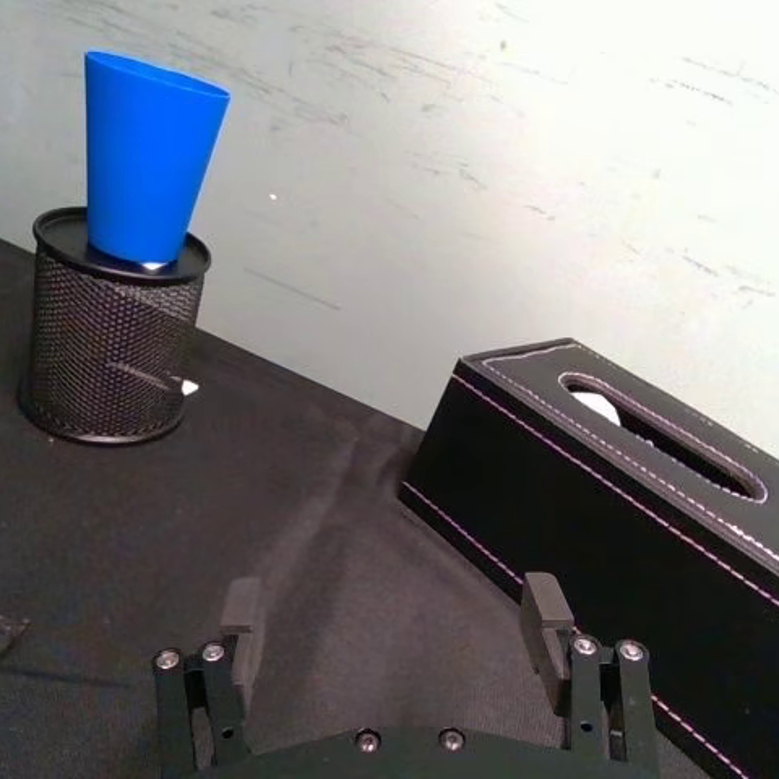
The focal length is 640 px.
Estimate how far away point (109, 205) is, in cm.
28.6
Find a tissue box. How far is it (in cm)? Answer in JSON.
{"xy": [640, 536], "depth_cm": 27.7}
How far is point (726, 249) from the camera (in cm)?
56.2
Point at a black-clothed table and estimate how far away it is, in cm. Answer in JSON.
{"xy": [315, 518], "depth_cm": 33.2}
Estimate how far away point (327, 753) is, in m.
0.104
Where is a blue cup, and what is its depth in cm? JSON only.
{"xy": [150, 156], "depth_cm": 27.1}
